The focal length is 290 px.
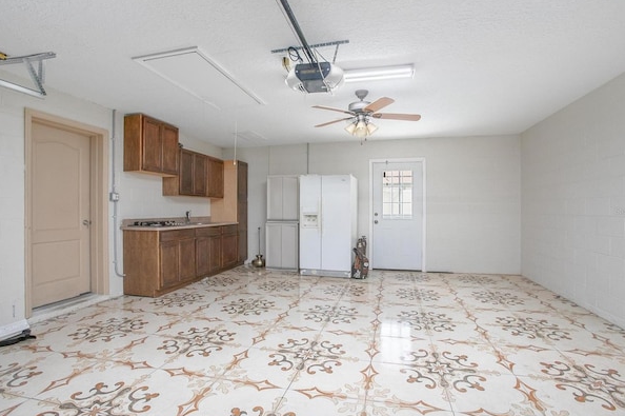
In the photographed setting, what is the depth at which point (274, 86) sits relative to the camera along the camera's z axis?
326cm

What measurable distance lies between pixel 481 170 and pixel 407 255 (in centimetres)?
206

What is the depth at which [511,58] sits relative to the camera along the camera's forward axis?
261 centimetres

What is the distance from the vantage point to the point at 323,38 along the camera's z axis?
2306mm

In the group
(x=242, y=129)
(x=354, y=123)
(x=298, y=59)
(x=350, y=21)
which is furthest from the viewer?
(x=242, y=129)

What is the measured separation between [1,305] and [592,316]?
5998 mm

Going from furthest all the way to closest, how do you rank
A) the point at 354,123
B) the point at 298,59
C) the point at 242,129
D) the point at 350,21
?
the point at 242,129 → the point at 354,123 → the point at 298,59 → the point at 350,21

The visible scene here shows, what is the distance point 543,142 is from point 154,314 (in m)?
5.80

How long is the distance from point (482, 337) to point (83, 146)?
16.5 ft

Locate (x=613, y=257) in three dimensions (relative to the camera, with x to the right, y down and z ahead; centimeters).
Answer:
(313, 51, 301)

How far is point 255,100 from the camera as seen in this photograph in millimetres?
3673

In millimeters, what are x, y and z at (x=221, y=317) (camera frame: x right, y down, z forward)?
(-981, 1183, 3181)

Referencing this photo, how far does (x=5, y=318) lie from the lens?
2.80m

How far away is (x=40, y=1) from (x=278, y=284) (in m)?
3.89

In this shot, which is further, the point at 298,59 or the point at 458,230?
the point at 458,230

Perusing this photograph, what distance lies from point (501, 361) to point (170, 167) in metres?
4.68

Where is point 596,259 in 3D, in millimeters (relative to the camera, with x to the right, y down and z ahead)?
(3209, 583, 3287)

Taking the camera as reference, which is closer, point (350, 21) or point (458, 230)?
point (350, 21)

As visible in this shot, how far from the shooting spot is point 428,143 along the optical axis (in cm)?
557

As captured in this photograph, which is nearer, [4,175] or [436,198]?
[4,175]

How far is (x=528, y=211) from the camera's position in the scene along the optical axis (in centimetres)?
490

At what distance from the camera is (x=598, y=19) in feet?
6.77

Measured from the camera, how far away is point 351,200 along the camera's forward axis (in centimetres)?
527
